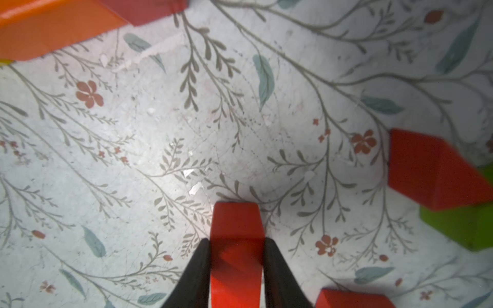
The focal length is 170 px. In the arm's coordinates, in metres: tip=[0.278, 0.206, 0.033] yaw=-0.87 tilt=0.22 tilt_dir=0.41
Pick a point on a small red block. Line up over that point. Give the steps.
Small red block: pixel (236, 226)
Spot straight below the gripper: (239, 249)
Gap right in the picture ≈ -0.001 m
Gap up in the picture ≈ 0.014 m
Picture right, in the arm's axes = (cos(yaw), sin(yaw)) = (cos(-0.87), sin(-0.87)) = (0.645, -0.764)
Picture up, in the arm's axes = (-sin(yaw), cos(yaw)) = (0.764, 0.645)
Move = gap right * picture right + gap up * picture up = -0.001 * (0.645, -0.764) + 0.014 * (0.764, 0.645) = (0.010, 0.010) m
New position = tip + move = (0.278, 0.206) + (0.010, 0.010) = (0.288, 0.216) m
Length of the move = sqrt(0.010^2 + 0.010^2) = 0.014 m
Lined up to begin with (within 0.02 m)? 0.014 < 0.02, so yes
